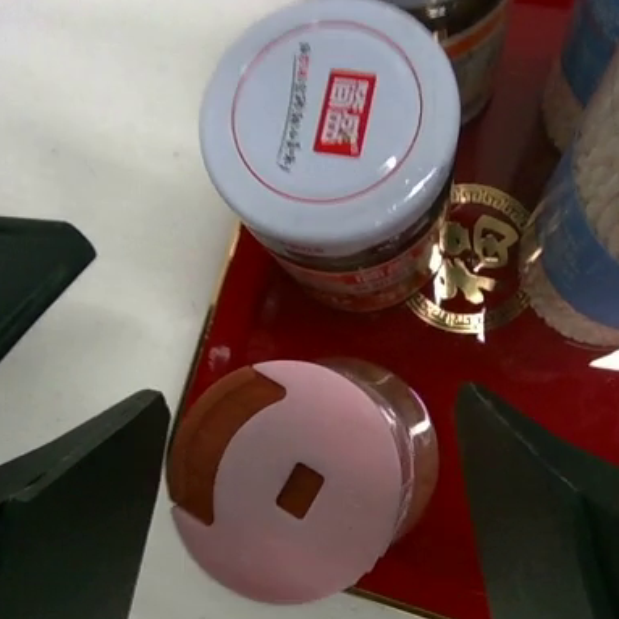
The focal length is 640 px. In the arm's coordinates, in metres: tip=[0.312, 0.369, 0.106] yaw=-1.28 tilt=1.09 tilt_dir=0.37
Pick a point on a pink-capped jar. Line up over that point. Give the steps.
Pink-capped jar: pixel (298, 484)
Spot straight below the gripper: (309, 401)
Error right in the image: about 0.003 m
Error up in the image: about -0.018 m
Image right, in the arm's axes = (cos(yaw), sin(yaw)) = (cos(-1.28), sin(-1.28)) = (0.287, -0.958)
Image up, in the arm's axes = (-sin(yaw), cos(yaw)) = (0.958, 0.287)
Move = error right * image right + error up * image up = 0.003 * (0.287, -0.958) + (-0.018) * (0.958, 0.287) = (-0.016, -0.008) m
New position = tip + move = (0.312, 0.369) + (-0.016, -0.008) = (0.296, 0.361) m
Distance to move = sqrt((-0.016)^2 + (-0.008)^2) = 0.018 m
Lined up before moving (within 0.02 m)? 0.018 < 0.02, so yes
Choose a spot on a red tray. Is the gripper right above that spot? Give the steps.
Red tray: pixel (587, 401)
Spot straight below the gripper: (309, 401)
Error right in the image: about 0.081 m
Error up in the image: about 0.004 m
Image right, in the arm's axes = (cos(yaw), sin(yaw)) = (cos(-1.28), sin(-1.28)) = (0.287, -0.958)
Image up, in the arm's axes = (-sin(yaw), cos(yaw)) = (0.958, 0.287)
Move = error right * image right + error up * image up = 0.081 * (0.287, -0.958) + 0.004 * (0.958, 0.287) = (0.027, -0.076) m
New position = tip + move = (0.312, 0.369) + (0.027, -0.076) = (0.339, 0.293) m
Distance to move = sqrt(0.027^2 + (-0.076)^2) = 0.081 m
Lined up (within 0.02 m)? 0.081 >= 0.02, so no
